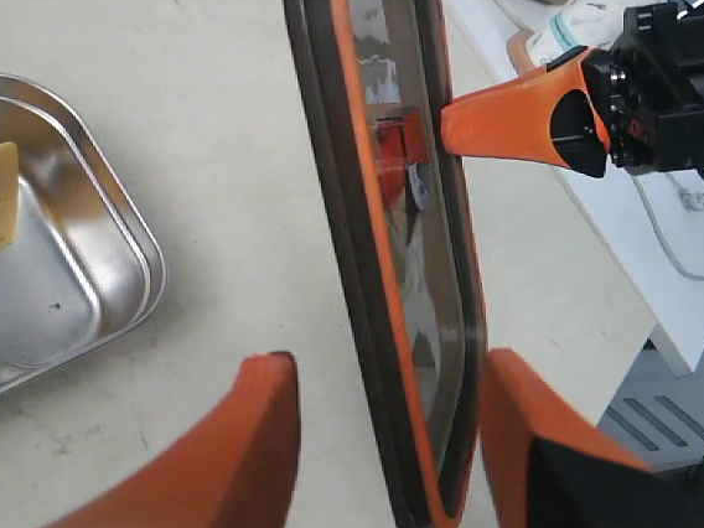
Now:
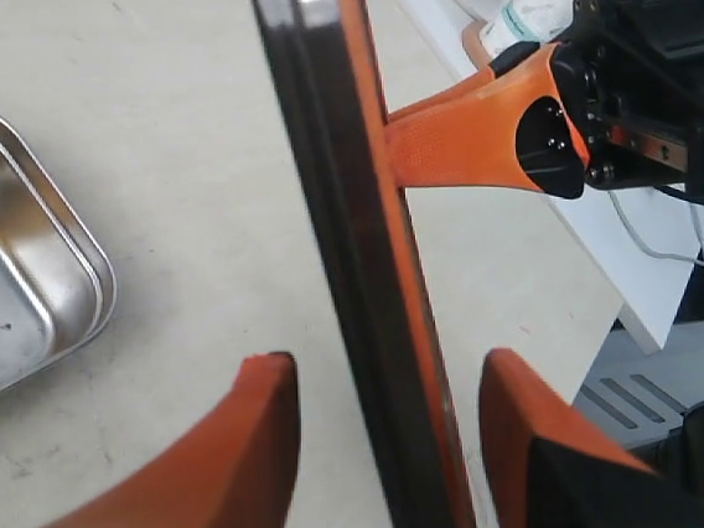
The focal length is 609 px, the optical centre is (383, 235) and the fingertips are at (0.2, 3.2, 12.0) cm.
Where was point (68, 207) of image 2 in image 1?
[123, 192]
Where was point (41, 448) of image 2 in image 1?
[81, 427]
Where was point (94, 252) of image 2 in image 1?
[146, 238]
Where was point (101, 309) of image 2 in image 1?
[148, 295]
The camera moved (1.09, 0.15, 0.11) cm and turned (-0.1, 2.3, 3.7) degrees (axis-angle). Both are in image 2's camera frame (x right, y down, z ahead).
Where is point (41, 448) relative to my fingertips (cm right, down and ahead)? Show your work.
In image 1: (81, 427)
Lens distortion: small
With the camera's turn undone = (81, 427) rotated by (0.1, -2.3, -3.7) degrees = (63, 450)
Parallax in x = 63 - 41 = 22 px
Pixels from centre = 63 - 383 = -320 px
Depth = (focal length * move right - pixels from centre * move ahead) / parallax = (609 * 1.09 - (-320) * 0.11) / 22 = (663.81 - (-35.2)) / 22 = 699.01 / 22 = 31.8 cm
Right of the camera: about -17.6 cm
Down from the camera: about 11.0 cm
From the fingertips = (right, down, depth) - fingertips = (-17.6, 11.0, 31.8) - (0.2, 3.2, 12.0) = (-17.8, 7.8, 19.8) cm
Between the fingers? no
